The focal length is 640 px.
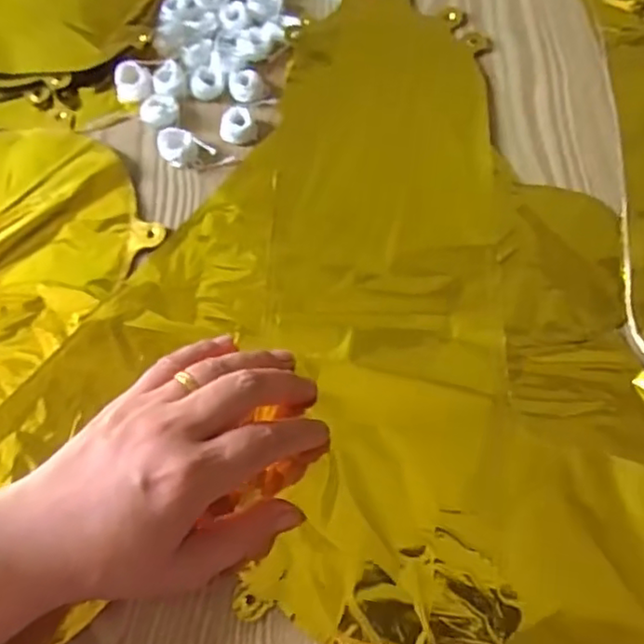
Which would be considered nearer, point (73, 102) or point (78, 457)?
point (78, 457)

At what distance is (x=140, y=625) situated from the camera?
0.285m

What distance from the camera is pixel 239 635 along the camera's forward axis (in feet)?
0.923

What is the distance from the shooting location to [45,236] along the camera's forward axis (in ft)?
1.207

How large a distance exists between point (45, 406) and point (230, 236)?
13.4cm

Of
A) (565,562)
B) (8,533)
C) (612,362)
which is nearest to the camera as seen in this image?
(8,533)

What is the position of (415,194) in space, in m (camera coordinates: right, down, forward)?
(0.053, -0.073, 0.368)

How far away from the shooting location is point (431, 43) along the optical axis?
0.409m

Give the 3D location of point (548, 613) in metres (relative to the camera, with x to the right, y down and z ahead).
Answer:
(0.099, 0.128, 0.274)

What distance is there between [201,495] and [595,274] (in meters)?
0.233

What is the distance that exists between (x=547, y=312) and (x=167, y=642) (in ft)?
0.809

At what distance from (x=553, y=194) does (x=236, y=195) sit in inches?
7.10

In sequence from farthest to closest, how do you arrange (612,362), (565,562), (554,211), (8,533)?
(554,211), (612,362), (565,562), (8,533)

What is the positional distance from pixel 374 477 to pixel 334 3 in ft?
1.026

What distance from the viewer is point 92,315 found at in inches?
13.69

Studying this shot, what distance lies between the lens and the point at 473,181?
1.204ft

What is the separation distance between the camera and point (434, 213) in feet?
1.187

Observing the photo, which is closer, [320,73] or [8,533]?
[8,533]

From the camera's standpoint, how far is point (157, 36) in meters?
0.409

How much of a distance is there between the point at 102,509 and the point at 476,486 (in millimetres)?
167

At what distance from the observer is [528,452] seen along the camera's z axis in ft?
0.993

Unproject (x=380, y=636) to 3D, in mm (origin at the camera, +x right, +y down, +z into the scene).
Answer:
(26, 139, 276)

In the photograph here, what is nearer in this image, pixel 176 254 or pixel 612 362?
pixel 612 362
